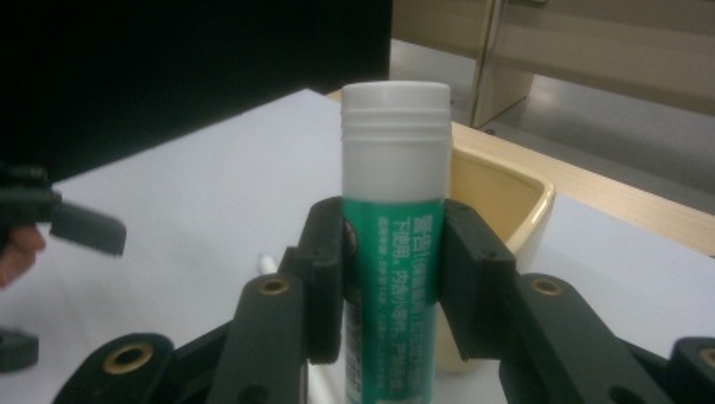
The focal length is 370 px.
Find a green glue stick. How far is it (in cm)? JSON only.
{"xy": [395, 111], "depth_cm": 7.5}
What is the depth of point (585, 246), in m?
0.311
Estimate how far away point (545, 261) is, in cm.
29.9
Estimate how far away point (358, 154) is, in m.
0.079
